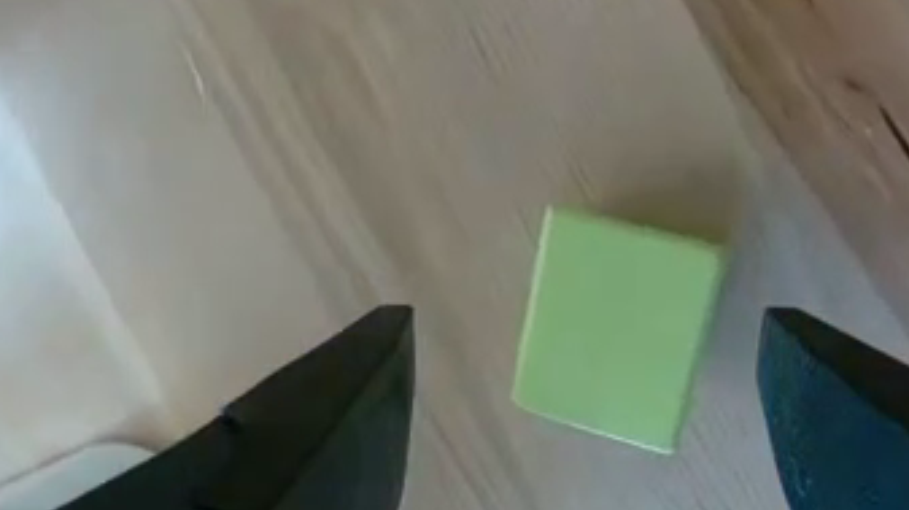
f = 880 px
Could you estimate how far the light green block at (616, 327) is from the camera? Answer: 5.5 inches
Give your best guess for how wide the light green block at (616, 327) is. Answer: 1.1 inches
